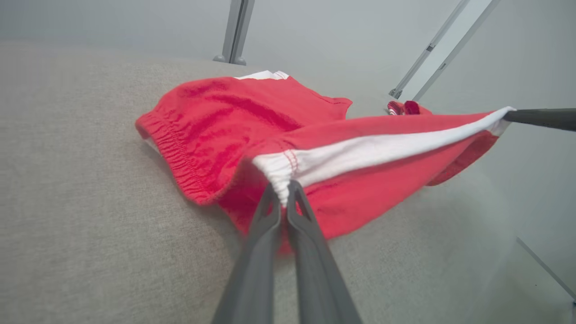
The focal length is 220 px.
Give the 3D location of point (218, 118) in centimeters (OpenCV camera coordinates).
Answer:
(-6.4, -3.8, 21.2)

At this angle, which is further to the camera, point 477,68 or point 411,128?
point 477,68

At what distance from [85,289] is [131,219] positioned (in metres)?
0.044

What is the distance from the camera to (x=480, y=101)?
903 mm

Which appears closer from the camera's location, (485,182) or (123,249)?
(123,249)

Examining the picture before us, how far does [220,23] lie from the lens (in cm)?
62.0

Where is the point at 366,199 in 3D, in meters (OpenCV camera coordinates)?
(0.051, 0.027, 0.145)

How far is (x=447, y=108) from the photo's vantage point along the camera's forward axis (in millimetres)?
1029

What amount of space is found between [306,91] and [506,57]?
97.8cm

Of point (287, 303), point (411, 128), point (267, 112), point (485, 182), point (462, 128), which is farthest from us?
point (485, 182)

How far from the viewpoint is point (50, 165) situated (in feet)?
0.495

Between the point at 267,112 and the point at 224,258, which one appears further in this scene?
the point at 267,112

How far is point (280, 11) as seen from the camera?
67.8 cm

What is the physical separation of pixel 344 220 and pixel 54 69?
0.331 m

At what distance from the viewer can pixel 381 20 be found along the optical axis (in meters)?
0.868

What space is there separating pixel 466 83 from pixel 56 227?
4.269 ft

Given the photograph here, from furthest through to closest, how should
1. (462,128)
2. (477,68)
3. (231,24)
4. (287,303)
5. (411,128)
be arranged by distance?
(477,68) → (231,24) → (462,128) → (411,128) → (287,303)

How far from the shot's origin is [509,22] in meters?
0.798

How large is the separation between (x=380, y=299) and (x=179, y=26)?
2.316 ft

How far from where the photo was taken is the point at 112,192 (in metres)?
0.154

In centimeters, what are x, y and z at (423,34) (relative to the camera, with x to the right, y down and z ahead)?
(64.7, -58.5, 103.2)

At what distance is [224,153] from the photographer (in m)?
0.184

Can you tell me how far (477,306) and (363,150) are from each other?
0.729 feet
